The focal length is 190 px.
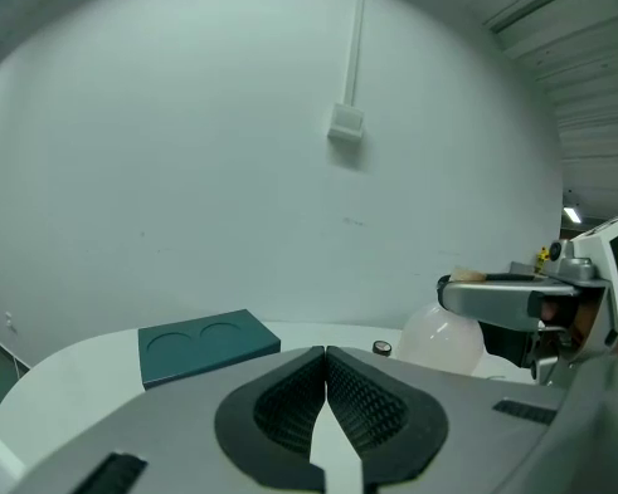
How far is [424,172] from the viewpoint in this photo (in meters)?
0.539

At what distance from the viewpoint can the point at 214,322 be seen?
369 millimetres

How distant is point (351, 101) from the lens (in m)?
0.465

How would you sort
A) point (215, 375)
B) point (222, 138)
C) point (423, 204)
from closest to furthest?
point (215, 375) < point (222, 138) < point (423, 204)

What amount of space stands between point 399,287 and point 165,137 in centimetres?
83.8

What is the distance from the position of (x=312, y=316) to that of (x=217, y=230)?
363 mm

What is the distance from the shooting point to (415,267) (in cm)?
58.3

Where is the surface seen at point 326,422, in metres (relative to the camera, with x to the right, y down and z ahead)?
(0.025, 0.293, 0.245)

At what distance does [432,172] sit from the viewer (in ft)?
1.782

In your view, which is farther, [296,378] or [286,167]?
[286,167]

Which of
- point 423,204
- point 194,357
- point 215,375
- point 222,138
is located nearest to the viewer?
point 215,375

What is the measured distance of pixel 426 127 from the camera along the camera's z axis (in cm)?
51.5

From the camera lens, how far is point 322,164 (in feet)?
1.610

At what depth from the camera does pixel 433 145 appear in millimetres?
529

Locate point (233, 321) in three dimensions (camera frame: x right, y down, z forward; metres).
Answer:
(-0.167, 0.162, 0.388)

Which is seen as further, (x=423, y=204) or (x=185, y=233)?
(x=423, y=204)

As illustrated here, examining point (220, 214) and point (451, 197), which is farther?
point (451, 197)

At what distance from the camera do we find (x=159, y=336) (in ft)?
0.938

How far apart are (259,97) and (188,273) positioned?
1.704 ft

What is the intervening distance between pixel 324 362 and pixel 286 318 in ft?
1.542

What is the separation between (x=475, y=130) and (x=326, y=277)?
848 millimetres

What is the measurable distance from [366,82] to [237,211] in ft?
1.811

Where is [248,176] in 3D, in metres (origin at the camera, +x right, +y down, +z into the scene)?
(-0.157, -0.182, 0.469)
